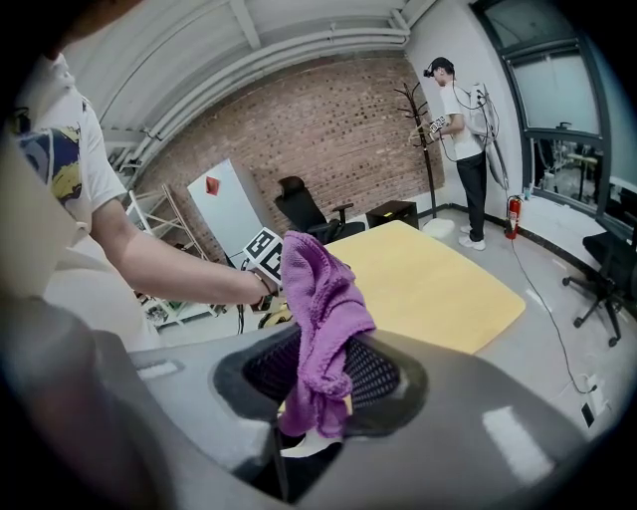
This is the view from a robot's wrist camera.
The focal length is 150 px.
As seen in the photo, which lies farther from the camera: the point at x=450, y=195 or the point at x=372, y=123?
the point at x=450, y=195

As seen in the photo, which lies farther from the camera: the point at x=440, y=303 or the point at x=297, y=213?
the point at x=297, y=213

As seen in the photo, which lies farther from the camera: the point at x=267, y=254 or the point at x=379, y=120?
the point at x=379, y=120

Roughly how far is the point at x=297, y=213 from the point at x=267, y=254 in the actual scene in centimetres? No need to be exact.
124 centimeters

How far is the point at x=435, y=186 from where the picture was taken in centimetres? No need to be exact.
192 centimeters

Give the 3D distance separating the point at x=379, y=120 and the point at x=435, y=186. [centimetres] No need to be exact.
131 centimeters

